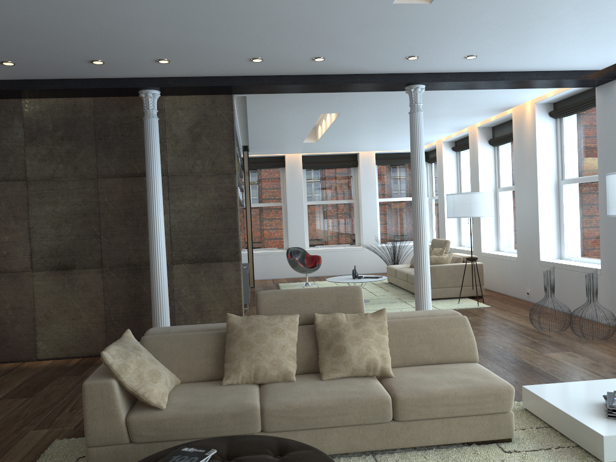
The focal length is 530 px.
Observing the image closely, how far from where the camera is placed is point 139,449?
10.0 ft

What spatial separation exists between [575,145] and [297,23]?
5.13 meters

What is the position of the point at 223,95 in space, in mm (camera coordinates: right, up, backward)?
(-962, 1538, -6075)

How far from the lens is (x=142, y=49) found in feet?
15.3

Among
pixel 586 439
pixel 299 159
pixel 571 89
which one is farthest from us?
pixel 299 159

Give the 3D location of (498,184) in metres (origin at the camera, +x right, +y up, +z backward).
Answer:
(3.55, 0.86, -9.93)

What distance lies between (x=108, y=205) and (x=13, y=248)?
112 centimetres

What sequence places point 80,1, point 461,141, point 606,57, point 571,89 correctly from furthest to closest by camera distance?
1. point 461,141
2. point 571,89
3. point 606,57
4. point 80,1

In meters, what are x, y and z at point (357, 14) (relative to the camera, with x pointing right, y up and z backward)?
(0.38, 1.65, -4.08)

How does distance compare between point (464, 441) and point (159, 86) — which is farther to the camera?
point (159, 86)

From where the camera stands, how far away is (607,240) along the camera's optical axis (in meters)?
6.39

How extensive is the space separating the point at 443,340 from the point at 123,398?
2.17 meters

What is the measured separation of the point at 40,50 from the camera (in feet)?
15.0

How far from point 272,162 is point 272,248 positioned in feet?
7.01

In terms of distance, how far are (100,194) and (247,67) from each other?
2.18m

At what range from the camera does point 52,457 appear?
3368 millimetres

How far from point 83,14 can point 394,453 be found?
3657mm

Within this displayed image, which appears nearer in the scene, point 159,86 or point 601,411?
point 601,411

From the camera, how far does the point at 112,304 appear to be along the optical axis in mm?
5999

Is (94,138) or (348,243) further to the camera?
(348,243)

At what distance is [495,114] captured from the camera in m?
8.65

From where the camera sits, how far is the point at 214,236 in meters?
6.10

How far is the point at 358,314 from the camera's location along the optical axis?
381 centimetres
